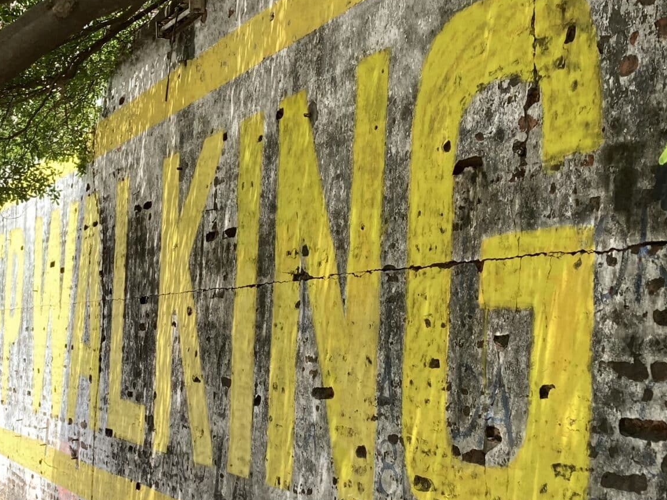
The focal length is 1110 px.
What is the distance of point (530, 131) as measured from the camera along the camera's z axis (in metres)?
4.21

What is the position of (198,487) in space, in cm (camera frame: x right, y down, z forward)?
(-88, 154, 705)

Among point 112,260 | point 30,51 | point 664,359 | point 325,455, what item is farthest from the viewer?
point 112,260

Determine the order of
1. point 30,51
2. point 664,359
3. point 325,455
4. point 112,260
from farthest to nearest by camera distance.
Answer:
point 112,260 → point 325,455 → point 30,51 → point 664,359

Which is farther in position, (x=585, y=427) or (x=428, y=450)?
(x=428, y=450)

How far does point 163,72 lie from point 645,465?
19.5 ft

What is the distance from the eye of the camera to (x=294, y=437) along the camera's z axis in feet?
19.2

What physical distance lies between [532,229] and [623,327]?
2.04 feet

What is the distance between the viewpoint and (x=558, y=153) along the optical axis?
4.04 meters

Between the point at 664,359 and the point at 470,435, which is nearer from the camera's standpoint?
the point at 664,359

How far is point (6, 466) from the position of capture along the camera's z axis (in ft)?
42.0

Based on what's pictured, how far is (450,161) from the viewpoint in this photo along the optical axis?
469 cm

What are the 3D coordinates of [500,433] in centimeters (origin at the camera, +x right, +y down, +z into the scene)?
(63, 70, 420)

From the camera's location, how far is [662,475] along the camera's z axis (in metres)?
3.41

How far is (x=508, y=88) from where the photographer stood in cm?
437

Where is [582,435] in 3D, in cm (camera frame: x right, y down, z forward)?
(84, 63, 376)

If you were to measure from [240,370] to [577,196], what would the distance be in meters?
3.12

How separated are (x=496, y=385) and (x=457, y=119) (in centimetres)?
114

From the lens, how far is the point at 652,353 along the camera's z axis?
11.5ft

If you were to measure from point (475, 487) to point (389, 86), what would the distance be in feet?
6.40

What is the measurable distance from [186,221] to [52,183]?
4.12 meters

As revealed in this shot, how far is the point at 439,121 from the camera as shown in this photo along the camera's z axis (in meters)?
4.80

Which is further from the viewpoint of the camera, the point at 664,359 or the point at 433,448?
the point at 433,448
